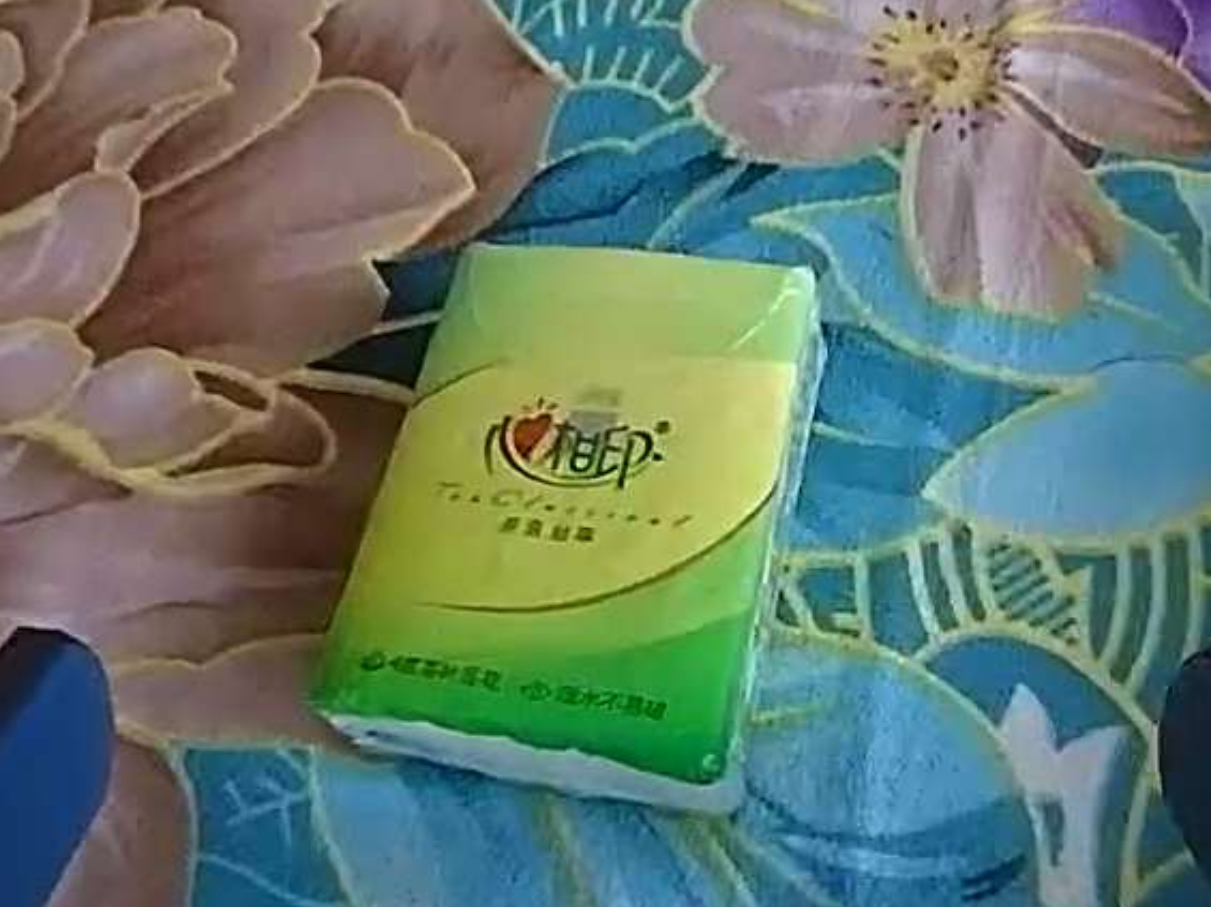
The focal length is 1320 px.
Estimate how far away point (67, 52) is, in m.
0.243
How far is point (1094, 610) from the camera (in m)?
0.148
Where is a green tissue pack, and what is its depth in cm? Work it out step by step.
Location: (571, 543)
Edges: (385, 475), (773, 546)
Size in pixels = sqrt((773 - 385)^2 + (546 - 475)^2) = 394 px
Physical size ≈ 4.6 cm
Distance from the camera = focal length * physical size / size in pixels = 1320 * 4.6 / 394 = 15.4 cm
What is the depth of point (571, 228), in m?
0.196
